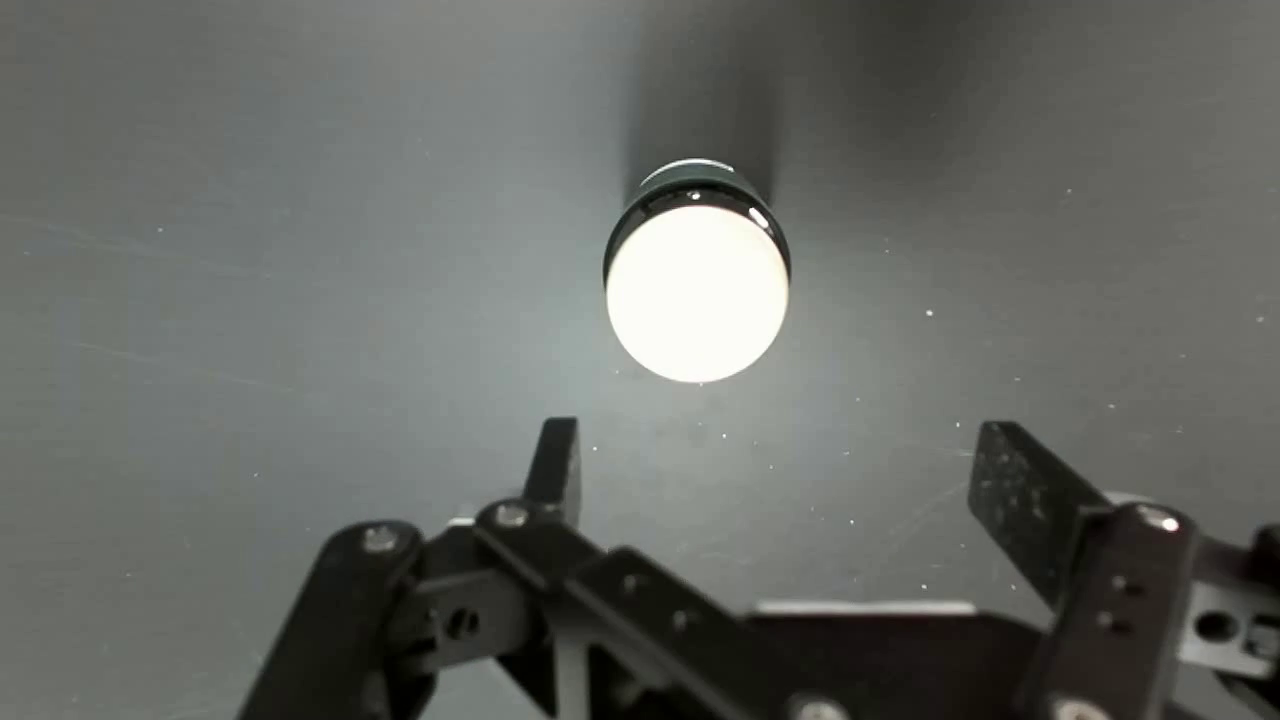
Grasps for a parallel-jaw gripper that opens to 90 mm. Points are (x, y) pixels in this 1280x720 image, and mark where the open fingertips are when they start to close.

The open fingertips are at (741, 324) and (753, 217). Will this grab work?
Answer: No

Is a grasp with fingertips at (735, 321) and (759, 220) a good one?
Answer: No

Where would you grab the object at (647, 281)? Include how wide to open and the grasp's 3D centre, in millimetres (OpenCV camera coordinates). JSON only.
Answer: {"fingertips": [[581, 271], [809, 263]], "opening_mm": 75, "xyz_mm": [16, -32, 242]}

